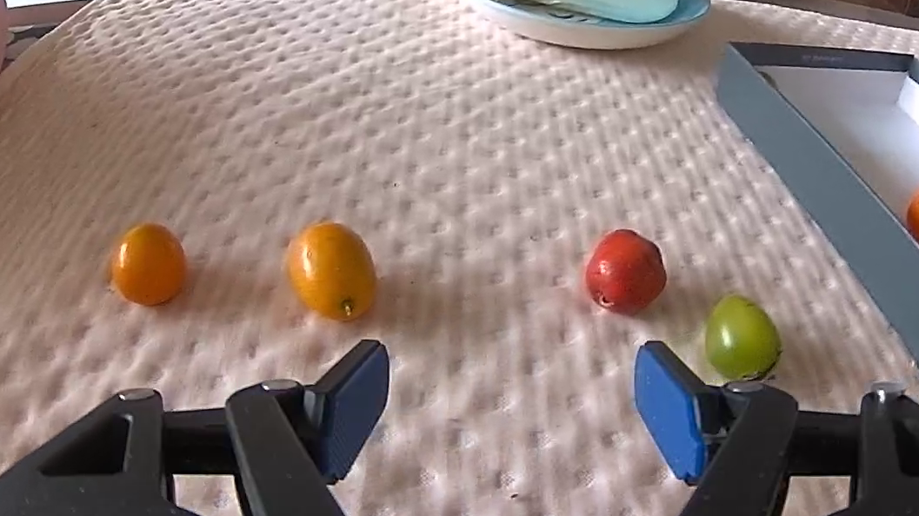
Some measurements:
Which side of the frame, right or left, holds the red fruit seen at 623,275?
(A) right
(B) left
(A)
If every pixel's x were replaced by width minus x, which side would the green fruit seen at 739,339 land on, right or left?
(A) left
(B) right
(A)
